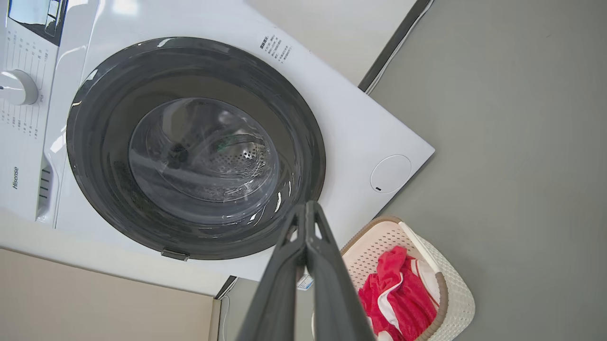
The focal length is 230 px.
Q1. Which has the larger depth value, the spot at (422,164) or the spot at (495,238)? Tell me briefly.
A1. The spot at (422,164), I'd say.

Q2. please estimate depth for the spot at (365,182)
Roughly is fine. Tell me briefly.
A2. Roughly 60 cm from the viewpoint.

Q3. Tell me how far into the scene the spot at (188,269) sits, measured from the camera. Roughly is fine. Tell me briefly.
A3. 149 cm, roughly.

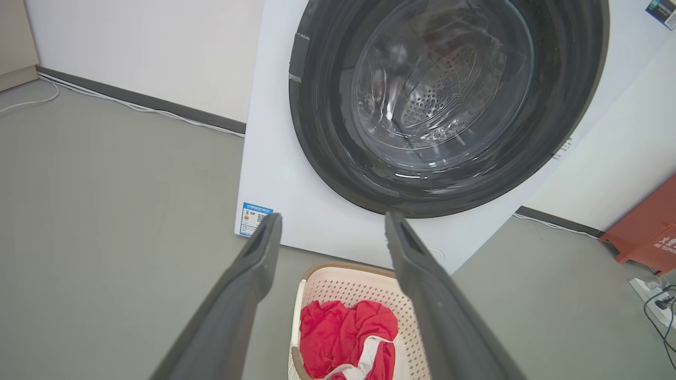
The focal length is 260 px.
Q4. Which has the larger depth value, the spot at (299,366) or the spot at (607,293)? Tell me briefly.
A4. The spot at (607,293), I'd say.

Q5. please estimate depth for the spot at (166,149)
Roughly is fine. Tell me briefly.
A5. Roughly 82 cm from the viewpoint.

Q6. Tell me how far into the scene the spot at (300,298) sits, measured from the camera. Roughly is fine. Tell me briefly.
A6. 44 cm, roughly.

